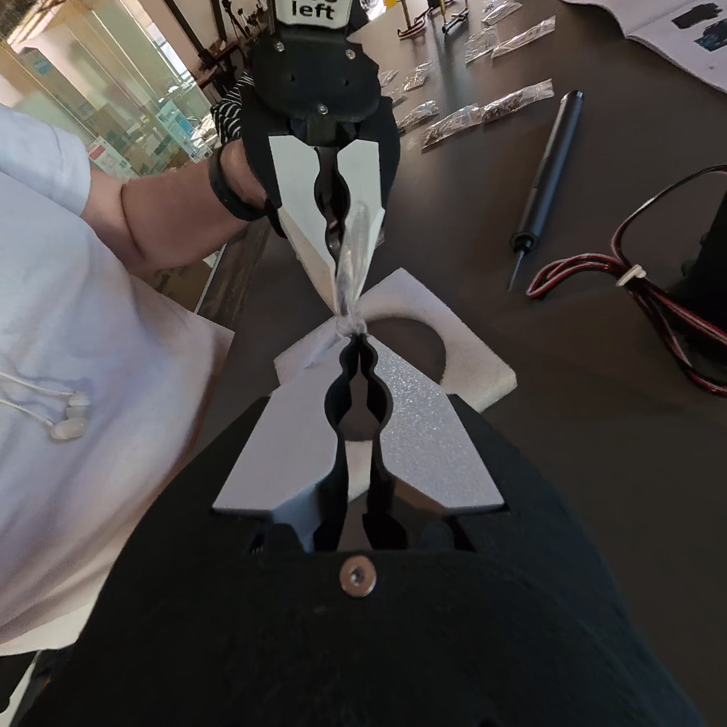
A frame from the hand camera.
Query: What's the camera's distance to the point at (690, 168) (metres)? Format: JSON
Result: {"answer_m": 0.175}
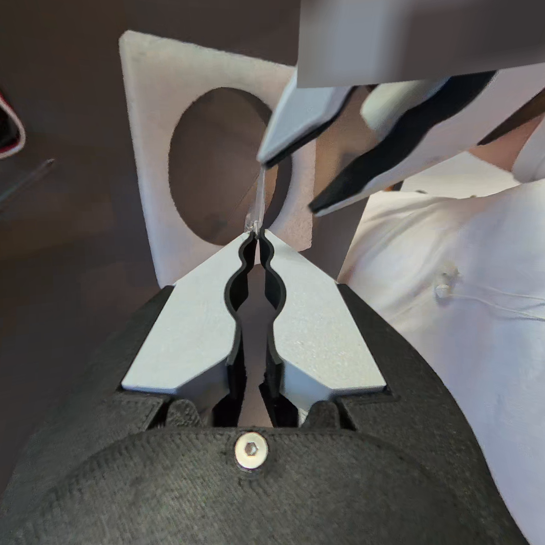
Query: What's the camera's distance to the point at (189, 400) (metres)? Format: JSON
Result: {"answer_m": 0.067}
